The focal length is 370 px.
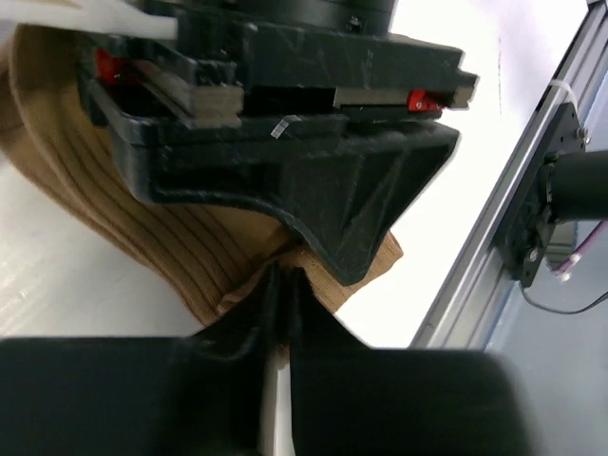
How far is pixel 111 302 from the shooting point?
0.141 metres

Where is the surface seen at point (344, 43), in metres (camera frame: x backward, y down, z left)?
(-0.074, -0.037, -0.008)

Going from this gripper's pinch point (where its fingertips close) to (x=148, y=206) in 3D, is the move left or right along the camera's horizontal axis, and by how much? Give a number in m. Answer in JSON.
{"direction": "left", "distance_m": 0.051}

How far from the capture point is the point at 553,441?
1.322 ft

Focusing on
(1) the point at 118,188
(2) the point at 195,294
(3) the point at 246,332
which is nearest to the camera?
(3) the point at 246,332

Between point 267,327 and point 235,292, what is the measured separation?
75mm

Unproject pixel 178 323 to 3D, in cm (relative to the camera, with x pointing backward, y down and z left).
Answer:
(-15.6, 3.9, 5.2)

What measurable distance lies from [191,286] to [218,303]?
1.4cm

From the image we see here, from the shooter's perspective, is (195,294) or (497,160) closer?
(195,294)

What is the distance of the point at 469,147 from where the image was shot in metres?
0.288

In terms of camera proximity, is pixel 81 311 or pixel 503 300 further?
pixel 503 300

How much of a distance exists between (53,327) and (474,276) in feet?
0.913

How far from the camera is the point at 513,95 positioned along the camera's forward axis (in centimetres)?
33.0

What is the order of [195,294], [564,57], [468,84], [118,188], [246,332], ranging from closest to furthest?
1. [246,332]
2. [468,84]
3. [118,188]
4. [195,294]
5. [564,57]

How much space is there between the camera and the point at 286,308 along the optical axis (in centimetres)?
10.2

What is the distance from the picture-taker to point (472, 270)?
0.293 meters

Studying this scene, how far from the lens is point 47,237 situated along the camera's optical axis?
0.421ft

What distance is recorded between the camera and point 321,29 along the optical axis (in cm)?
7.2

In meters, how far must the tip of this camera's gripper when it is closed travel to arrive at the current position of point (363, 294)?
0.086

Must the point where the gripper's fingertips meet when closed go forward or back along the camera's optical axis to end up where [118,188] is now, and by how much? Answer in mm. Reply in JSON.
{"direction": "back", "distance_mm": 19}

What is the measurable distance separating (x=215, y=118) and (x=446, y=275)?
25.0cm

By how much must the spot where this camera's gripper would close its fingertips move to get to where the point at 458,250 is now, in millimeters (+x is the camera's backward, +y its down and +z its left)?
(-133, -3, -125)

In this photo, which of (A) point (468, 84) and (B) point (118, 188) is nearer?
(A) point (468, 84)

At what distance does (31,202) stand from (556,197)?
1.258 ft

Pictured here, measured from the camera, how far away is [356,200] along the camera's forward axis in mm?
121

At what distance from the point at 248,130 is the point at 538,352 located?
41.2 centimetres

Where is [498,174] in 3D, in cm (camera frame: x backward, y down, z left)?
(-31.6, -4.8, -16.8)
